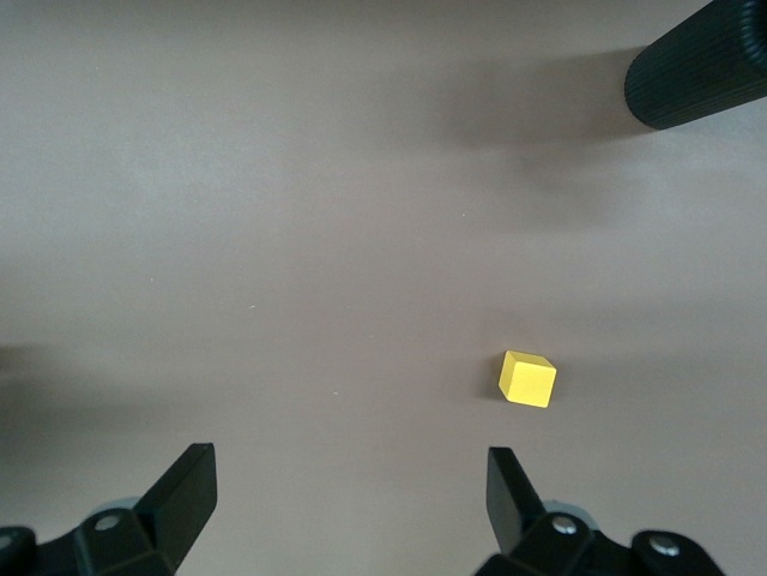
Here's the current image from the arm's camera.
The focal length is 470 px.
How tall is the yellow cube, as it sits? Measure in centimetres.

Its top is 4.7 centimetres up.

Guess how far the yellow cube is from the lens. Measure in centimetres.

53.6 centimetres or so.

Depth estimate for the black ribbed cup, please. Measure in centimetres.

Depth: 38.4 centimetres.

